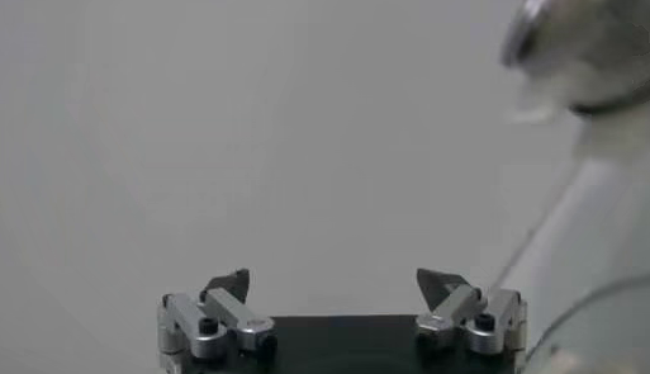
Query: Would you say the spot at 501,83 or the spot at 613,146 is farther from the camera?
Result: spot at 501,83
Query: For the log: distance between the spot at 613,146 and the spot at 501,83 (centimetres)? Just the number.
Result: 33.1
Query: How far is the spot at 331,34 located from the spot at 38,5 (centimetres)? Just the number.
Result: 47.9
